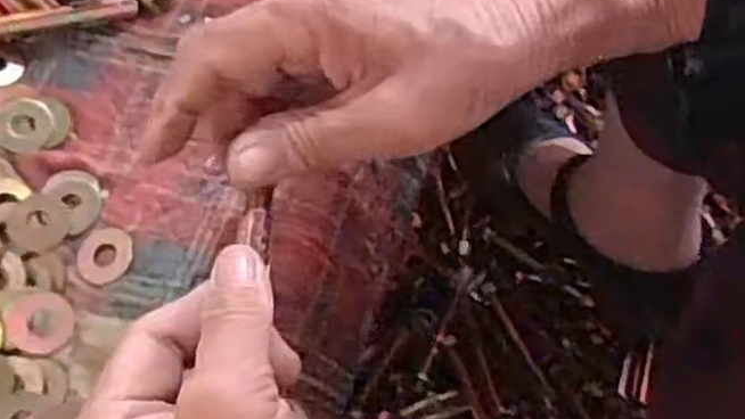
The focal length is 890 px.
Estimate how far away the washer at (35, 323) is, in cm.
36.4
